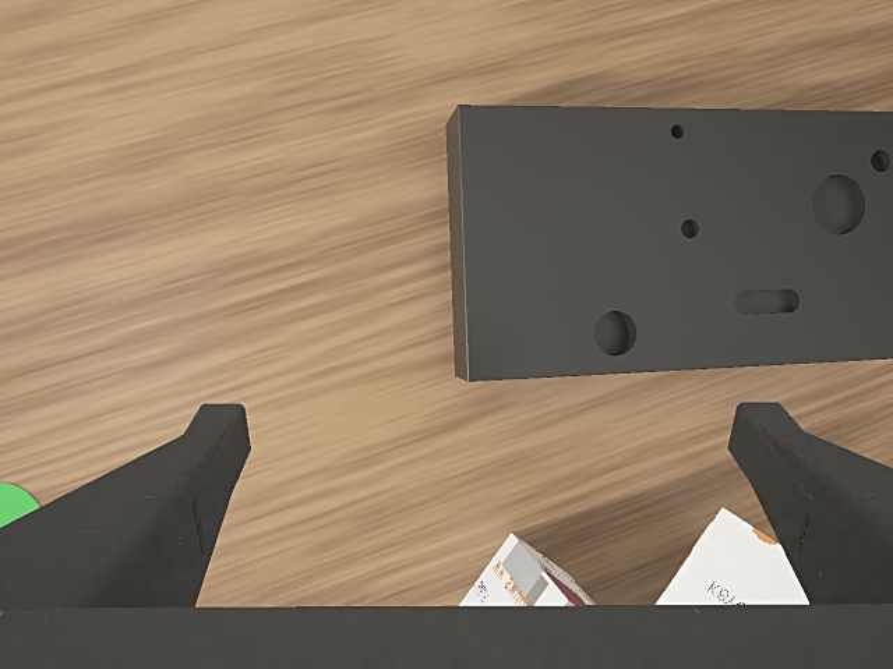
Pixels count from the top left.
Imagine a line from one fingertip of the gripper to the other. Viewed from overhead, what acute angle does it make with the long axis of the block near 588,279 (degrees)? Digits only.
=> 2
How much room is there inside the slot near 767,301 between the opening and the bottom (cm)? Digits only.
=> 0.5
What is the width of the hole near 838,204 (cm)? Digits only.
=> 2.7
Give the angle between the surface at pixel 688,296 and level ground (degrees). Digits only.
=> 0
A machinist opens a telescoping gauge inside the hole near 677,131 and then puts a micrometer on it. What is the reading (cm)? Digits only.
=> 0.6
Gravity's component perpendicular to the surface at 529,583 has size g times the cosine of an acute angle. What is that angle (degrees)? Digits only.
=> 90
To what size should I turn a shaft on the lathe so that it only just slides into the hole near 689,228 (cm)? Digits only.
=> 0.8
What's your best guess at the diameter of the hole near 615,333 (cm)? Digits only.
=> 1.9
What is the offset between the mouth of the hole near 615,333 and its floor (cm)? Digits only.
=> 1.0
